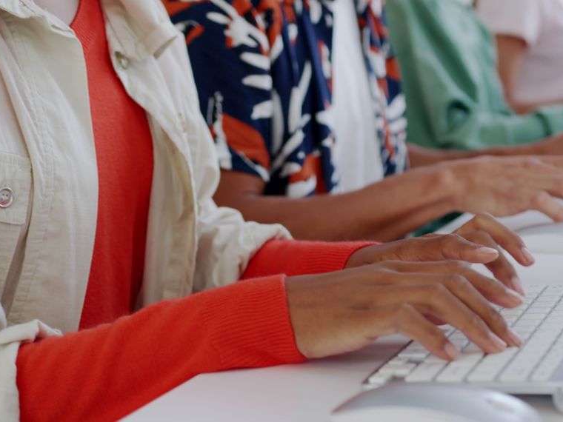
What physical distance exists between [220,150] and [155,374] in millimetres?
514

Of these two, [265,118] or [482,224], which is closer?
[482,224]

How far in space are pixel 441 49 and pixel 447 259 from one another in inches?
50.9

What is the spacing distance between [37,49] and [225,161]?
39 centimetres

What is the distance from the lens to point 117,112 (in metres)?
0.84

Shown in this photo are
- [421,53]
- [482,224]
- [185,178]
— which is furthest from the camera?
[421,53]

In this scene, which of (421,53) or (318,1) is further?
(421,53)

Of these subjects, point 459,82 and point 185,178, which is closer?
point 185,178

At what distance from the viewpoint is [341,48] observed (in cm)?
137

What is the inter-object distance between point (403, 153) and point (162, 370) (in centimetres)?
94

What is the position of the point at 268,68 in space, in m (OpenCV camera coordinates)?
(-0.02, -0.18, 1.12)

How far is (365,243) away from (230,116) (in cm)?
35

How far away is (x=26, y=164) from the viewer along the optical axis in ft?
2.27

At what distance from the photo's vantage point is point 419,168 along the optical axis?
1.09m

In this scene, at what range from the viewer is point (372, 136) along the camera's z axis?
1411 millimetres

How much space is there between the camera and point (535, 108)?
2226 mm

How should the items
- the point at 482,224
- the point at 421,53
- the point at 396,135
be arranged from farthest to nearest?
the point at 421,53
the point at 396,135
the point at 482,224

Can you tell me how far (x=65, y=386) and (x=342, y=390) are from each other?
0.63 feet

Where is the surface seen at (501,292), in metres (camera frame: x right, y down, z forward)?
(0.15, 0.05, 0.61)

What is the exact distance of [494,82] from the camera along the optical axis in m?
2.07

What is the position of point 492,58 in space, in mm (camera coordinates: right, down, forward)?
(493, -356, 2123)

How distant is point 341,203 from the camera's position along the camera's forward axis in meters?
1.10

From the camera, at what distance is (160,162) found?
0.90 metres
